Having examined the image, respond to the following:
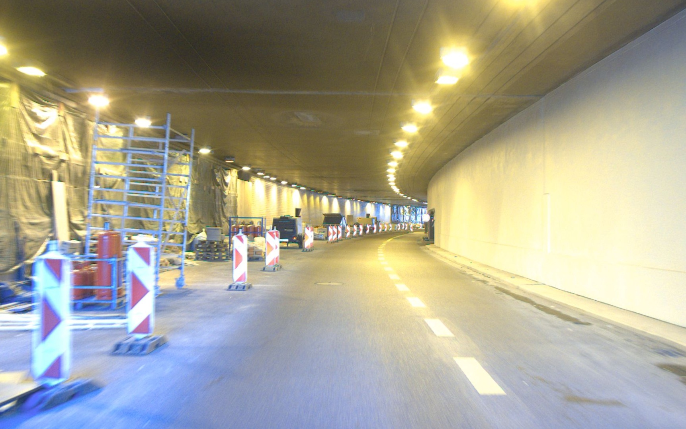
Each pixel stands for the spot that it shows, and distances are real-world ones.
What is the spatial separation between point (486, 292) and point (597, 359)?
718cm

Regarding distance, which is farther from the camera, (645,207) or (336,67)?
(336,67)

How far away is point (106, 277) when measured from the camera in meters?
11.0

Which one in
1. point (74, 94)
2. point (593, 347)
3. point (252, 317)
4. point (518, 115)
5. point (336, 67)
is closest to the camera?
point (593, 347)

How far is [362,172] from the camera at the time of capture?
40750mm

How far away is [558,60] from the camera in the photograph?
1211cm

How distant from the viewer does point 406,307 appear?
11694 millimetres

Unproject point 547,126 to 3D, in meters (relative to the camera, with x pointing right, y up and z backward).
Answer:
(4.87, 2.00, -15.32)

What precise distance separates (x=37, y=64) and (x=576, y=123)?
433 inches

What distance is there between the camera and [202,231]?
29.3 metres

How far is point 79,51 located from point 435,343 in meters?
8.59

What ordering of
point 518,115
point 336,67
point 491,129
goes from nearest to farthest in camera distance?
1. point 336,67
2. point 518,115
3. point 491,129

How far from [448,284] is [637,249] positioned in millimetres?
5919

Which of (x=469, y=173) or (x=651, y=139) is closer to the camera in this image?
(x=651, y=139)

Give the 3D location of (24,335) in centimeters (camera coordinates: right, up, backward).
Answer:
(-418, -152, -842)

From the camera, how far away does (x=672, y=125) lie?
955cm

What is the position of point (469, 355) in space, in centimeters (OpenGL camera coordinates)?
(148, -157, -754)

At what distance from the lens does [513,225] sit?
18.6m

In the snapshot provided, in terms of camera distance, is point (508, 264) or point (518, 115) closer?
point (518, 115)

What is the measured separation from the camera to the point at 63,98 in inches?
617

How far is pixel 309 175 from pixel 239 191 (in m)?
7.78

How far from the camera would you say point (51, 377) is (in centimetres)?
557

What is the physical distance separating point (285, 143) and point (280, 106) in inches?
336
